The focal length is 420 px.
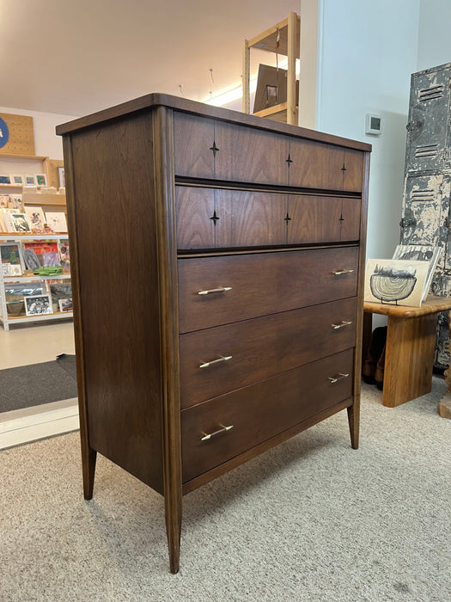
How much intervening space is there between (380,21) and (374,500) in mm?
2626

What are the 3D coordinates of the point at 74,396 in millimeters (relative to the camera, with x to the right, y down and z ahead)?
(-848, 537, 2373)

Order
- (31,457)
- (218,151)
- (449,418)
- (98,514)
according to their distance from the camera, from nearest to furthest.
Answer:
(218,151) → (98,514) → (31,457) → (449,418)

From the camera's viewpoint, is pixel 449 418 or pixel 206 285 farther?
pixel 449 418

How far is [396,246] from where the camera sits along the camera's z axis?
292cm

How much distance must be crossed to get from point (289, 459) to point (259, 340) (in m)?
0.71

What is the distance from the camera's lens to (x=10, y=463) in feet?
5.79

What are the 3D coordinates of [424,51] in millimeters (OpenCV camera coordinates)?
(1315, -1647, 2793)

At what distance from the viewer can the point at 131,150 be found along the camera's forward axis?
3.61 ft

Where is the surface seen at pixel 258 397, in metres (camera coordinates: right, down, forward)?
(0.11, 0.32, 1.39)

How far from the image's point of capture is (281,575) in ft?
3.85

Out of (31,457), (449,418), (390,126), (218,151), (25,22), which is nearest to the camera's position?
(218,151)

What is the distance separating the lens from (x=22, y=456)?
1825 millimetres

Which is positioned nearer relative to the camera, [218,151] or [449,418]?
[218,151]

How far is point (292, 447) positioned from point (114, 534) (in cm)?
84

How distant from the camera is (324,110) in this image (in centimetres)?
231

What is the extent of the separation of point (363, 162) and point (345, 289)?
20.1 inches

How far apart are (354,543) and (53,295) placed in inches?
157

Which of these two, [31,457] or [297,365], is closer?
[297,365]

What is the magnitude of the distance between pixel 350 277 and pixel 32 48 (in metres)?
4.54

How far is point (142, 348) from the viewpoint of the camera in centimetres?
119

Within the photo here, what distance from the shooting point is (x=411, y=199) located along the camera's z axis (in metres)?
2.65

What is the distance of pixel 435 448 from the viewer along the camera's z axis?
6.10ft
